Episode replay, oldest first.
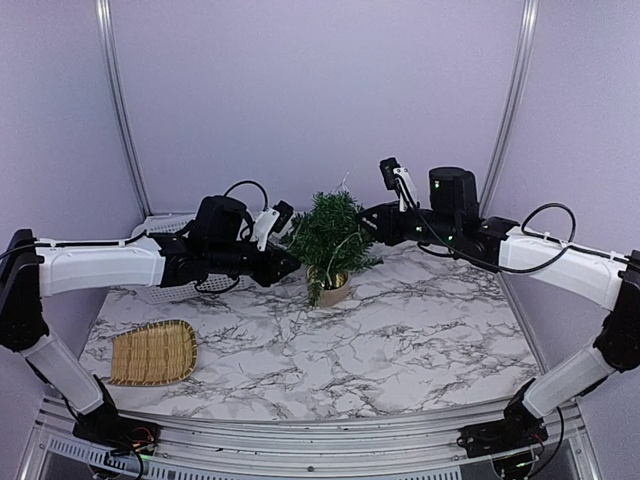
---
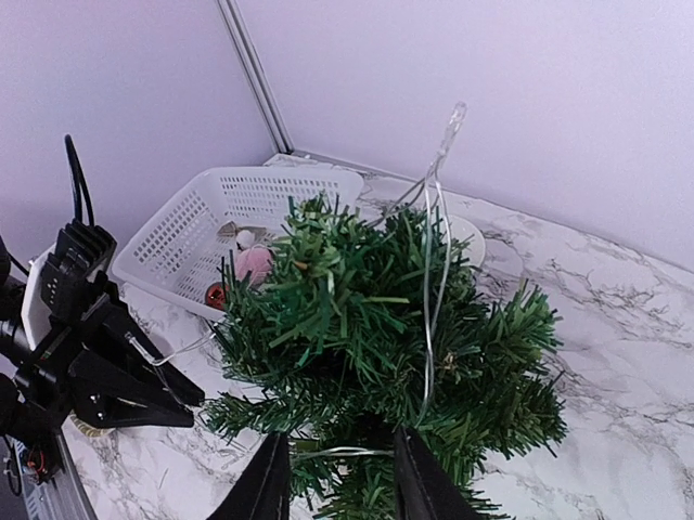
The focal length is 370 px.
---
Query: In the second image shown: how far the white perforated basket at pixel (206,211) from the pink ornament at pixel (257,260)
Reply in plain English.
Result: 0.209 metres or so.
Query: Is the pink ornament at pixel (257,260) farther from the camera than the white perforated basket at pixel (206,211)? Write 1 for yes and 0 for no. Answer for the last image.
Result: 0
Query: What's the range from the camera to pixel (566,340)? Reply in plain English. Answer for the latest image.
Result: 0.353 metres, roughly.
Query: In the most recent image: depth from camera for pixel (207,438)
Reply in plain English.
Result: 0.388 metres.
